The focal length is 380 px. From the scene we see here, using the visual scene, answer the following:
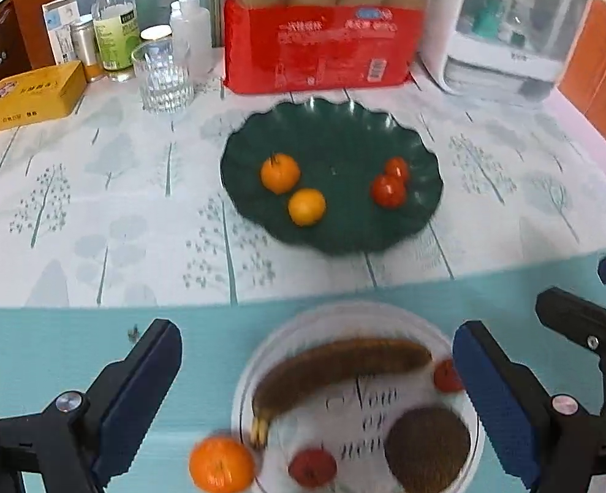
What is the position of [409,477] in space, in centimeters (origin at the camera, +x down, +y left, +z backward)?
(15.3, -6.9, -20.8)

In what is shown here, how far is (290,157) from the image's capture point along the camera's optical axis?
0.381 metres

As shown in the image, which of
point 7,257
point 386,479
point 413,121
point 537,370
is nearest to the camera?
point 386,479

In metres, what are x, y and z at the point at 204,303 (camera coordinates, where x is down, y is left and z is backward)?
(0.050, 0.086, -0.319)

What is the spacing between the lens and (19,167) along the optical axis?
40.2cm

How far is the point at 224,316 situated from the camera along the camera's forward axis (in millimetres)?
313

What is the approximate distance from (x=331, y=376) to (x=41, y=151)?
47.0 cm

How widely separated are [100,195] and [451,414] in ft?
1.320

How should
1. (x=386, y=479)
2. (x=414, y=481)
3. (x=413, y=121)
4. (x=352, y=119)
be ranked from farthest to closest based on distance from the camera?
(x=413, y=121) → (x=352, y=119) → (x=386, y=479) → (x=414, y=481)

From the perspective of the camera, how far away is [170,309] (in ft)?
1.024

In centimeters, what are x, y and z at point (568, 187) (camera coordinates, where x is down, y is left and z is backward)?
(-8.0, -38.6, -44.6)

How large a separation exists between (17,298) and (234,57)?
395mm

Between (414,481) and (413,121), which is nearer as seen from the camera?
(414,481)

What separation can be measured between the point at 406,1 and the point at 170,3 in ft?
1.207

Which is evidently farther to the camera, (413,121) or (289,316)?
(413,121)

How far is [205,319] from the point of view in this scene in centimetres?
31.0

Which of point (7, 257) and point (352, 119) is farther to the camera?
point (352, 119)

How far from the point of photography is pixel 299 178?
1.256 feet

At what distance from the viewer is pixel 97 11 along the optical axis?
430 mm

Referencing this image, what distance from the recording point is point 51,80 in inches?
17.73

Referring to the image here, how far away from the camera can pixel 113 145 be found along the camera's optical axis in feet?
1.420

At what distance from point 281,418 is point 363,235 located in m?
0.185

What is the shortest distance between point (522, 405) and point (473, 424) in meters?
0.243
